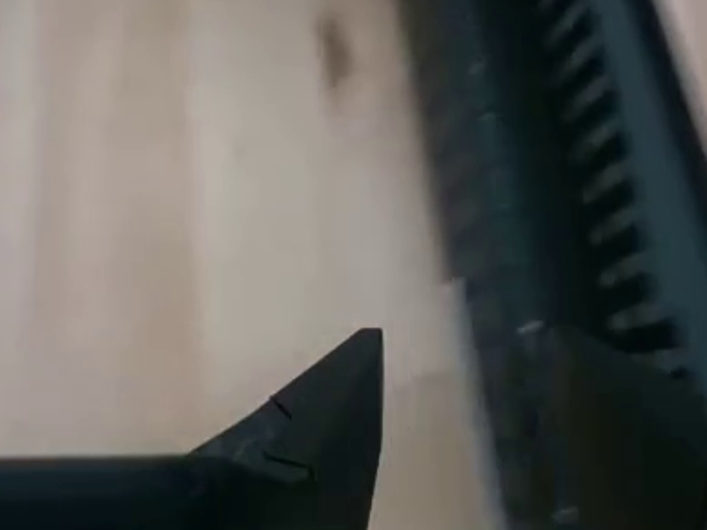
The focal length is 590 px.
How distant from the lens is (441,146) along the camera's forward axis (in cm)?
19.0

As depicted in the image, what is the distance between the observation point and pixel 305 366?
0.579 ft

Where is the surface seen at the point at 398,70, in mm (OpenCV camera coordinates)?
(16, -69, 205)

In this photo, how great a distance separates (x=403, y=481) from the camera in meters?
0.172

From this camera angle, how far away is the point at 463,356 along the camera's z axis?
0.182 metres

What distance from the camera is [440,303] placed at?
7.33 inches

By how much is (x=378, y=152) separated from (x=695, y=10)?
0.157 metres

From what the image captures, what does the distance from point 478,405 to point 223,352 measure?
7.6cm

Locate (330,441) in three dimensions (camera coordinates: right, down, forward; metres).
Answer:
(-0.002, 0.019, 0.065)

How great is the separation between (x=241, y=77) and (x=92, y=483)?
0.584 feet

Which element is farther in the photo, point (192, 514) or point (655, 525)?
point (655, 525)

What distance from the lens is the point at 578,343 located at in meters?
0.093

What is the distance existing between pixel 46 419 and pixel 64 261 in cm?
4.3

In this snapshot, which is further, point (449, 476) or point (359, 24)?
point (359, 24)

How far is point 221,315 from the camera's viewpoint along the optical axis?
177mm

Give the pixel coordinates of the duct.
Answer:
[554, 186]

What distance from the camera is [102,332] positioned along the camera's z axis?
0.563 ft

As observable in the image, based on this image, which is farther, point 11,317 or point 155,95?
point 155,95
